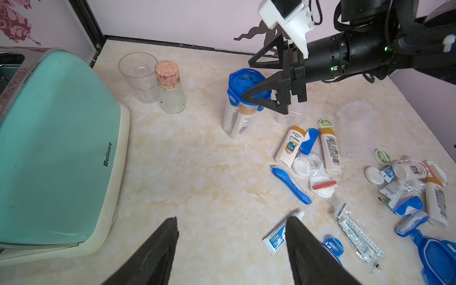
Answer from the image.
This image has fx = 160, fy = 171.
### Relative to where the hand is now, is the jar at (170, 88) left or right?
It's left for the jar at (170, 88).

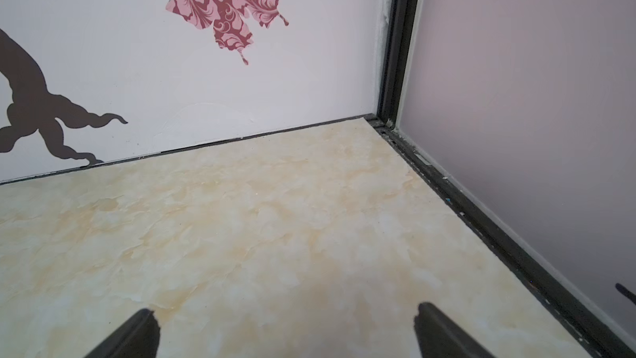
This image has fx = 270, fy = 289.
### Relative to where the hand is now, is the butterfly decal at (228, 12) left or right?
It's left for the butterfly decal at (228, 12).

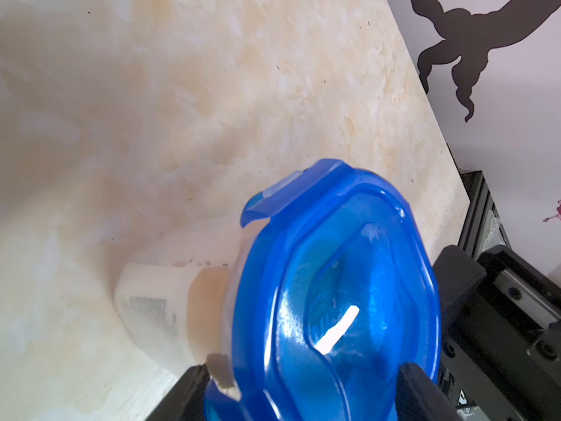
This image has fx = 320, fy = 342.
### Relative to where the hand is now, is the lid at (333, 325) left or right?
It's right for the lid at (333, 325).

